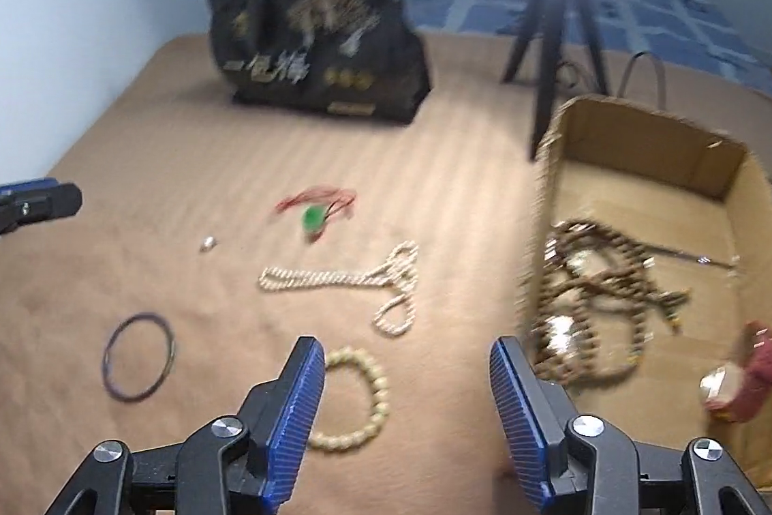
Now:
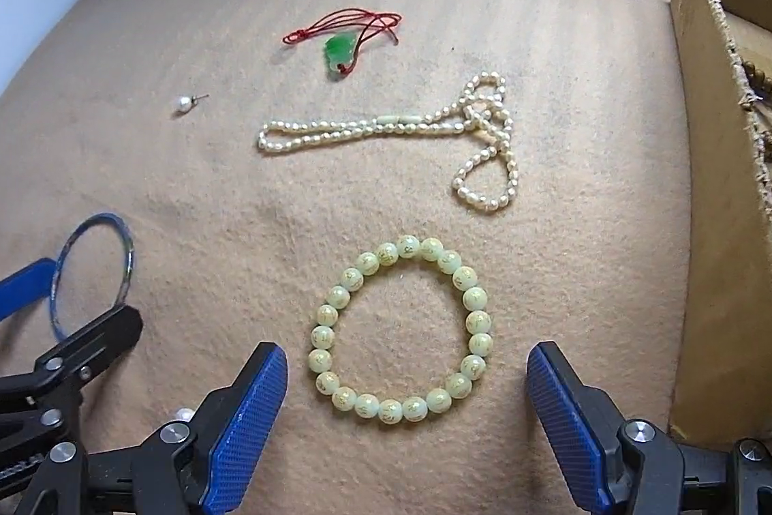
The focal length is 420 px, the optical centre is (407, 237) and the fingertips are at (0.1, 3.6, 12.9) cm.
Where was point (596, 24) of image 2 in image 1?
[491, 197]
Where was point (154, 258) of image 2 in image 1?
[189, 347]
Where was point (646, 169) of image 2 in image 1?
[500, 307]
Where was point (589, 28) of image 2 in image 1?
[485, 201]
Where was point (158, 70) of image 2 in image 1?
[184, 207]
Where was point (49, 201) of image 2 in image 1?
[100, 292]
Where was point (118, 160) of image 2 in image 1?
[157, 274]
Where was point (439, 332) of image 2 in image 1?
[359, 401]
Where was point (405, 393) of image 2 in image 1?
[339, 433]
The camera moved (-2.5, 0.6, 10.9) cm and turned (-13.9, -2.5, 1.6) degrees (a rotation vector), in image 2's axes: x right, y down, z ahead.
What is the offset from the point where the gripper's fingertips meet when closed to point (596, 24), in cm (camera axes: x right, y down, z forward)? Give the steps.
Same point in image 1: (491, 197)
Lens distortion: too large to triangulate
Estimated depth ≈ 18.5 cm
Right of the camera ≈ 10.0 cm
Down from the camera ≈ -11.3 cm
Offset = (right, down, depth) − fingertips = (10.0, -11.3, 18.5) − (0.1, 3.6, 12.9) = (9.9, -14.9, 5.6) cm
Between the fingers? no
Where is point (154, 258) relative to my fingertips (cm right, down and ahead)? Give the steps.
Same point in image 1: (189, 347)
Lens distortion: significant, but it mostly cancels in the depth
With the camera's turn undone = (189, 347) rotated by (13.9, 2.5, -1.6) degrees = (220, 247)
Shift in x = 220 − 154 = 66 px
Pixels from centre = 220 − 407 = -187 px
Depth = (focal length × move right − pixels from centre × move ahead) ÷ shift = (420 × (-2.5) − (-187) × 10.9) ÷ 66 = (-1050 − (-2038.3)) ÷ 66 = 988.3 ÷ 66 = 15.0 cm
Right of the camera ≈ -10.4 cm
Down from the camera ≈ 0.9 cm
Offset = (right, down, depth) − fingertips = (-10.4, 0.9, 15.0) − (0.1, 3.6, 12.9) = (-10.5, -2.7, 2.1) cm
Between the fingers? no
